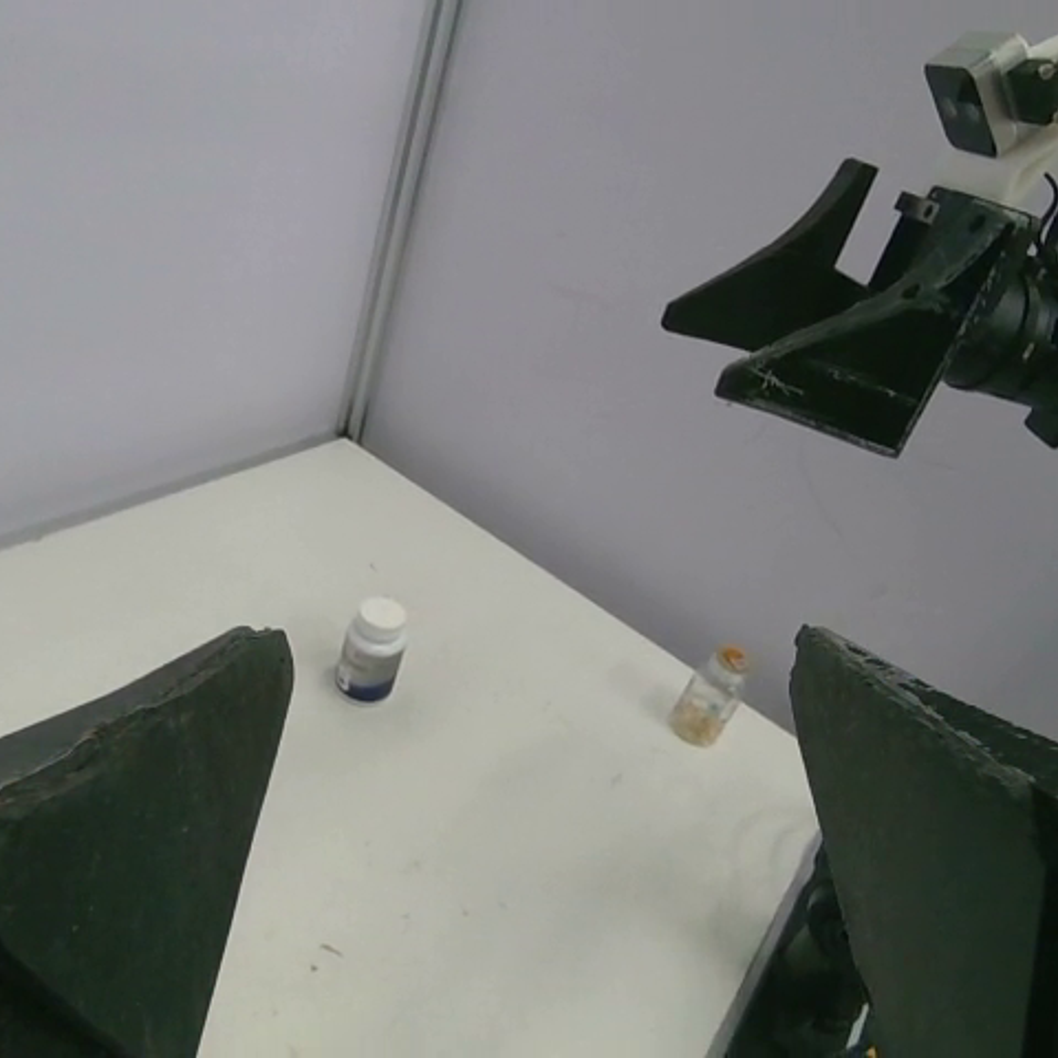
How wide is the bottle at x=706, y=704 where the fingers would close on it (centimetres)?
Answer:
4.9
Estimate the actual length of the bottle at x=706, y=704. (in centimetres)
Answer:
10.2
